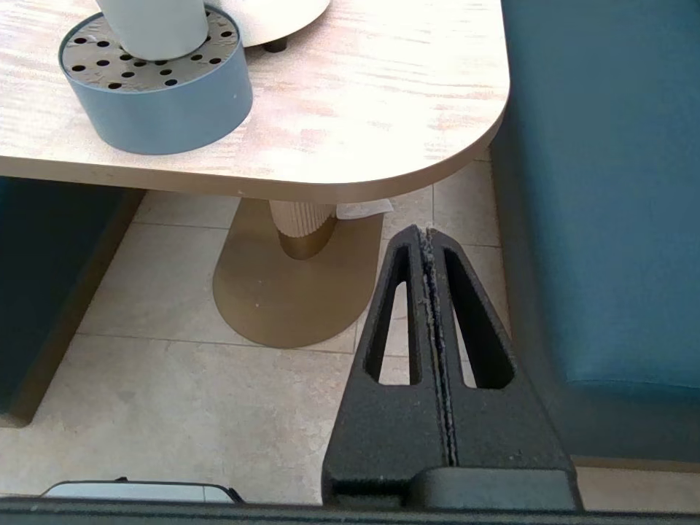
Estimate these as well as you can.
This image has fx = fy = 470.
The photo places the table at (362, 95) at a depth of 37.2 centimetres.
The photo places the cup at (154, 25) at a depth of 30.3 centimetres.
The photo places the spot at (426, 102) at a depth of 36.5 centimetres.
The photo places the spot at (354, 328) at a depth of 105.7 centimetres.
